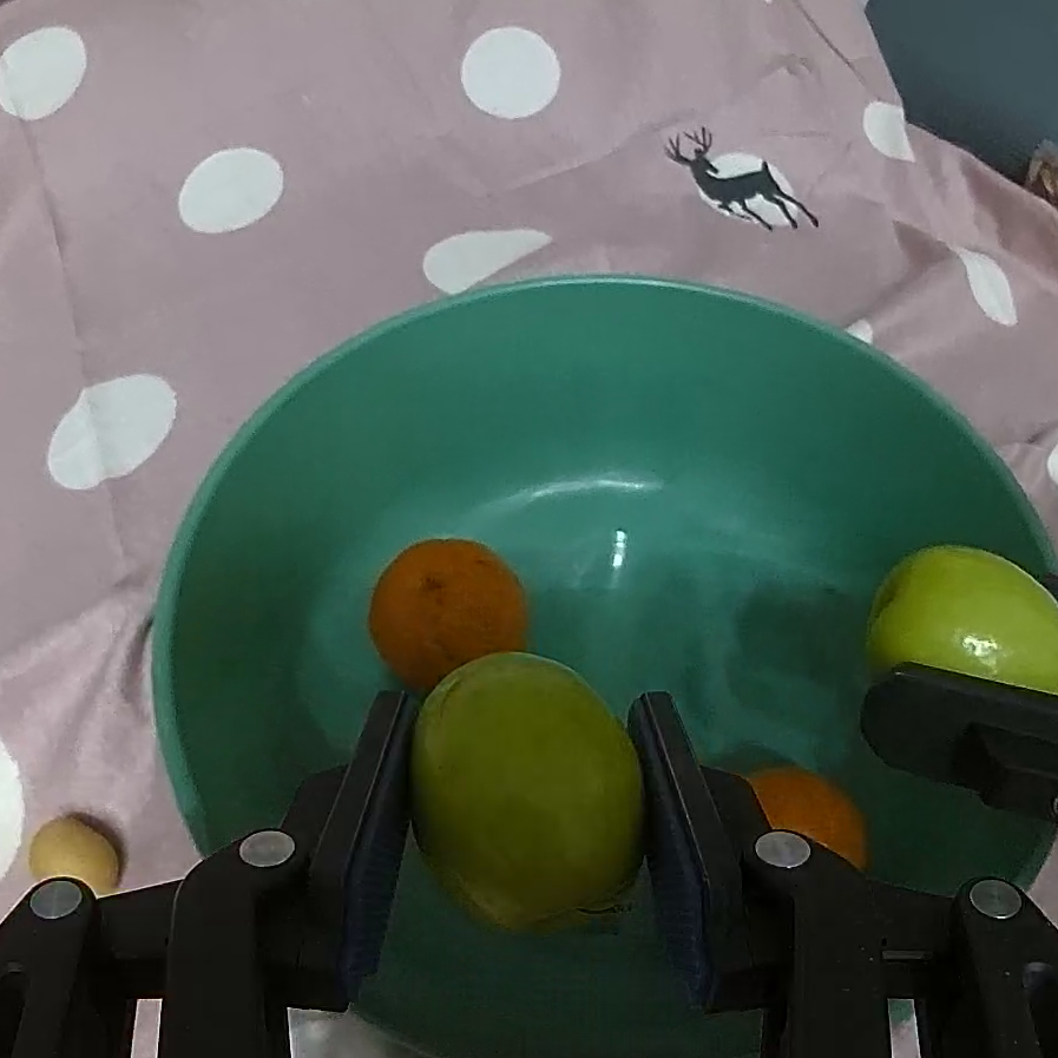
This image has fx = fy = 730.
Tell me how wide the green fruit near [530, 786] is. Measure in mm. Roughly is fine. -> Approximately 32 millimetres
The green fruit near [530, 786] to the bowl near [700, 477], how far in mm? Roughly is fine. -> Approximately 169 millimetres
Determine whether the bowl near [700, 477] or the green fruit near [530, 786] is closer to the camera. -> The green fruit
